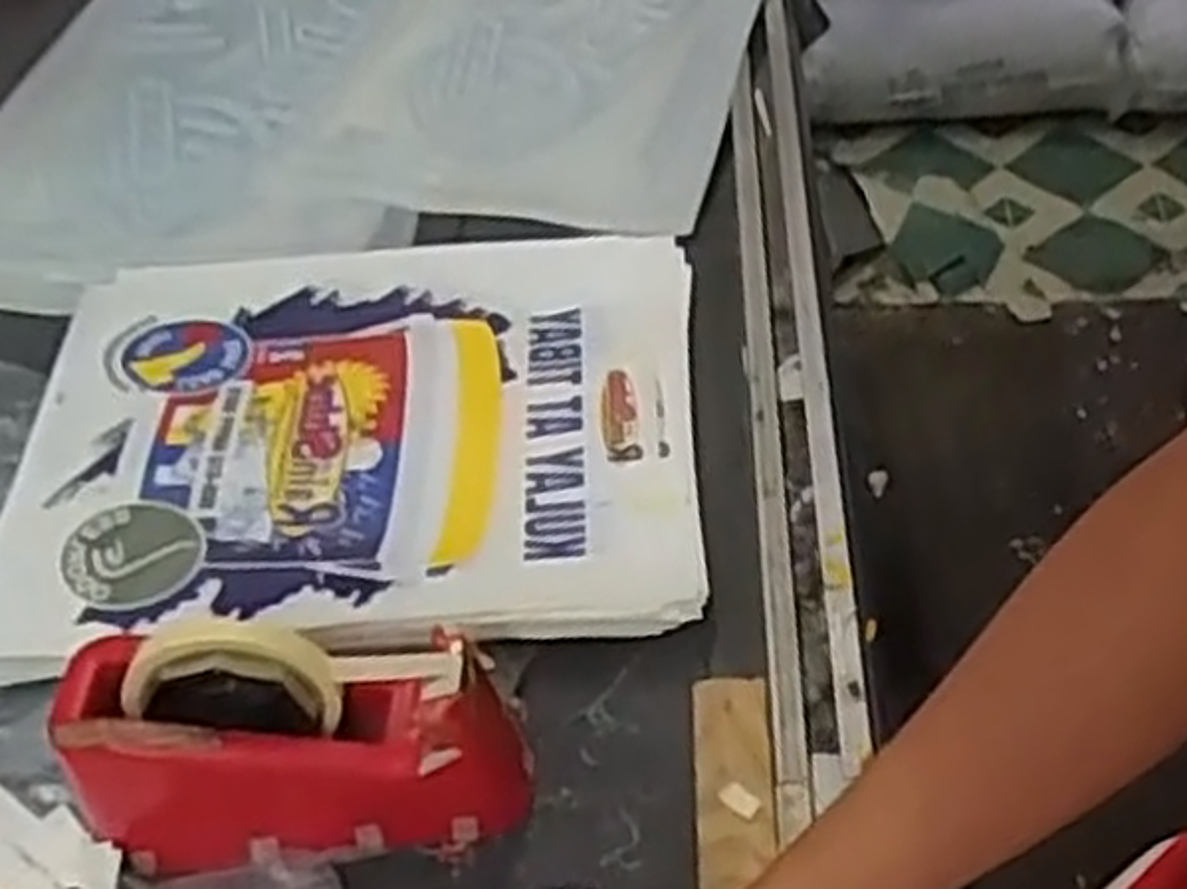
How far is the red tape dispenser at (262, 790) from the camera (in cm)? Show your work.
Edges: (60, 763), (515, 718)
Physical size ≈ 21.9 cm
Size in the image = √((515 - 60)² + (763 - 718)²) = 457 px
Focal length ≈ 1400 px
Distance from the camera = focal length · physical size / size in the image = 1400 · 21.9 / 457 = 67.1 cm
